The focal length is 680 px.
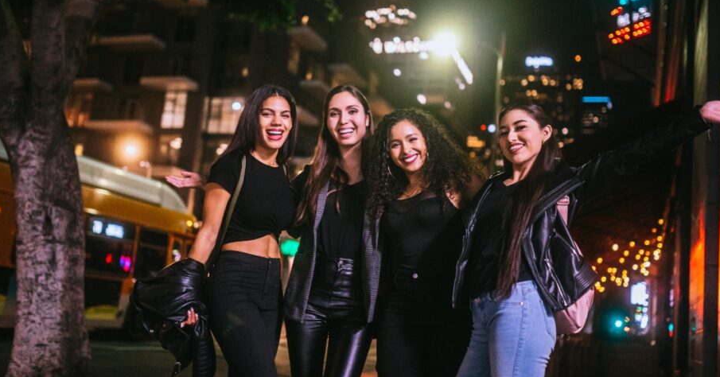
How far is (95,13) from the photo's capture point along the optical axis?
778 cm

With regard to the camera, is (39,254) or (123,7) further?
(123,7)

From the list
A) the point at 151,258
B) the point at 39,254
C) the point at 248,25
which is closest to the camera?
the point at 39,254

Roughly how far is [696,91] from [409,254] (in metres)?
4.70

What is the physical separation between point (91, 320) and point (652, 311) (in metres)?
22.4

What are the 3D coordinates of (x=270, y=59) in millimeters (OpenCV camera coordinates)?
(-5787, -8323, 44036)

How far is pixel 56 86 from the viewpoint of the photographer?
7.03m

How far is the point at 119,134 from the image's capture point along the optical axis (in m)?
44.4

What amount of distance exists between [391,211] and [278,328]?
0.99m

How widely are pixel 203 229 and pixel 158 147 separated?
136 ft

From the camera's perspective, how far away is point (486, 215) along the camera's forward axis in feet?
11.8

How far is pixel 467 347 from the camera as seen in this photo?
3768 millimetres

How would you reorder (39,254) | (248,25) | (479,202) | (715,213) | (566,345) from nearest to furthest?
(479,202) < (715,213) < (39,254) < (566,345) < (248,25)

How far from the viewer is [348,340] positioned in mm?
3922

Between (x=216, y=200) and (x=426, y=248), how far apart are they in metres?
1.22

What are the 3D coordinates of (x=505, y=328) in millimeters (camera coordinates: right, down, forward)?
(688, 663, 3228)

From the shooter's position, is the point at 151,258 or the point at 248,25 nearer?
the point at 151,258

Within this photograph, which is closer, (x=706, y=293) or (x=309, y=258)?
(x=309, y=258)

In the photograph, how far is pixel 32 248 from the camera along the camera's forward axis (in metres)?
6.79

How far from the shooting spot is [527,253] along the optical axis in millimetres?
3268

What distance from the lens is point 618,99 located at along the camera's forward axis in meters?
22.3

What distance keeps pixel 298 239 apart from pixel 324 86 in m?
43.5

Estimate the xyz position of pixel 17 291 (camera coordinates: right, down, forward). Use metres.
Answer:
(-3.41, 1.03, 6.84)
